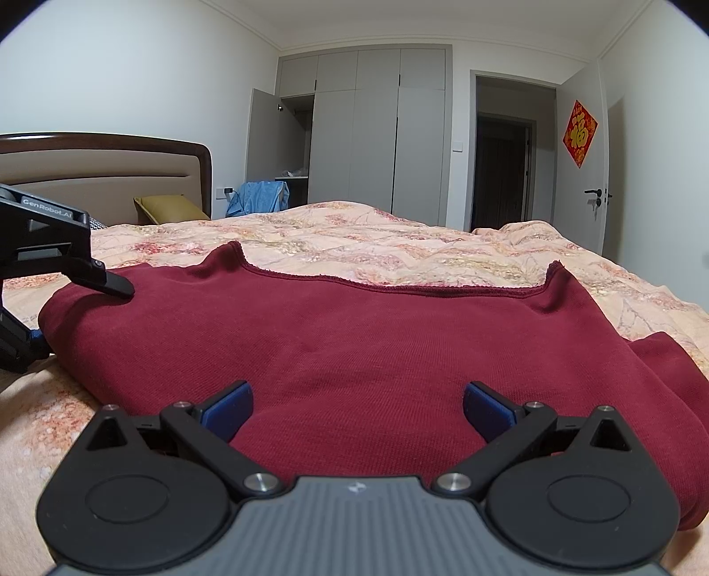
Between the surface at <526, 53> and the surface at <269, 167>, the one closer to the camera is the surface at <526, 53>.
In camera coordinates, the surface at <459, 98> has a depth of 2.40 m.
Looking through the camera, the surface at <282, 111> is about 3.02 m away.
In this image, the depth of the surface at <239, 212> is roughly 2.64 m.
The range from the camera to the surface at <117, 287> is 0.17 m.
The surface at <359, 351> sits 0.18 m from the camera.
